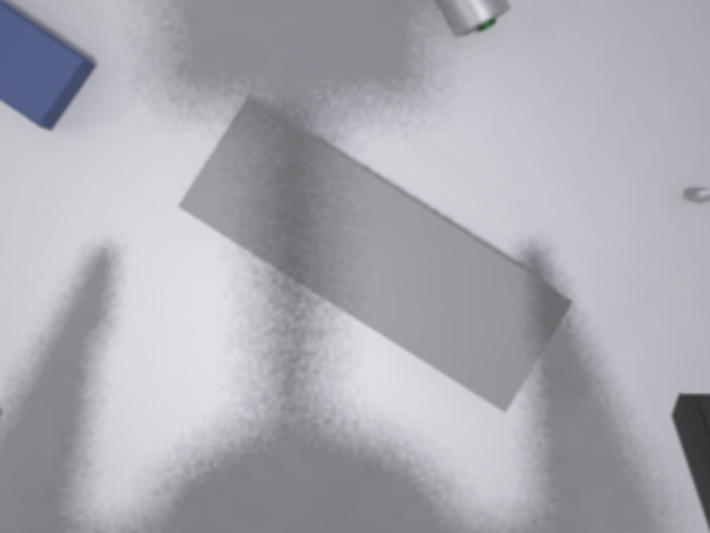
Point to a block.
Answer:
[377,255]

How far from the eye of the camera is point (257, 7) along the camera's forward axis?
0.782 ft

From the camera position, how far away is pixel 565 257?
0.25 meters

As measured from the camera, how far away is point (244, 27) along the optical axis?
238 millimetres

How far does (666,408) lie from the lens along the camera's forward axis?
251 millimetres
